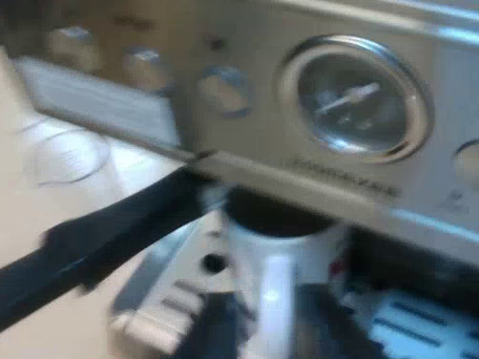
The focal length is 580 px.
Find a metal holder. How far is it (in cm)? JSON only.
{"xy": [80, 249], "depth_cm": 25.0}
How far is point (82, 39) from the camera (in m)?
0.209
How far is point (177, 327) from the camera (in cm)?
37.9
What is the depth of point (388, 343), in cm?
36.4
